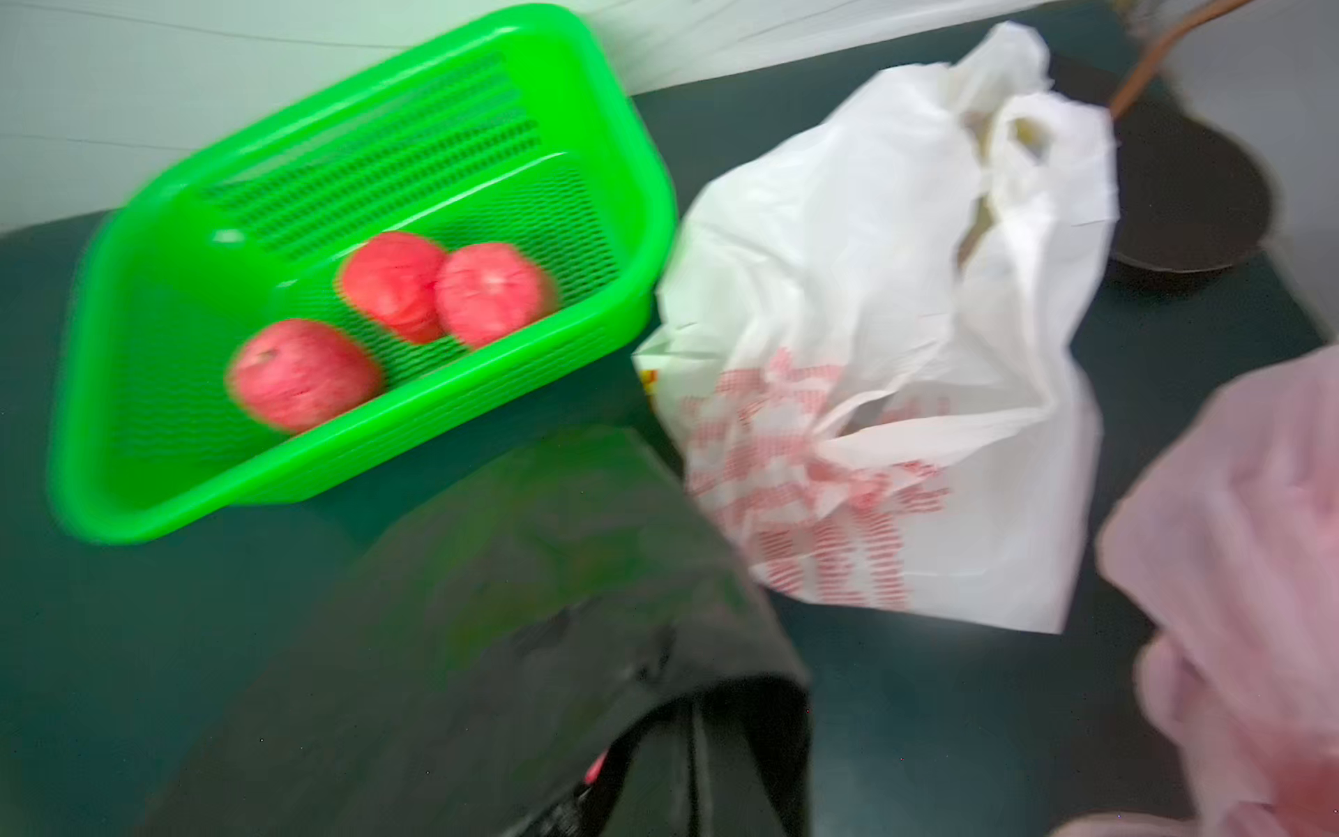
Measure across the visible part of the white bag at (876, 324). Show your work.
Real size ≈ 27.5 cm
Edge pixels: (839, 603), (911, 65)
Size in the image = sqrt((911 - 839)^2 + (603 - 65)^2) = 543 px
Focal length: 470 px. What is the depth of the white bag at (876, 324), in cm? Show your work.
Distance = focal length * real size / size in the image = 470 * 27.5 / 543 = 23.8 cm
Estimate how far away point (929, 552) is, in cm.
21.8
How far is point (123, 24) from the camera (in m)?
0.362
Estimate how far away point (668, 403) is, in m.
0.290
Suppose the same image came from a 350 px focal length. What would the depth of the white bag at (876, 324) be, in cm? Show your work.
Distance = focal length * real size / size in the image = 350 * 27.5 / 543 = 17.7 cm
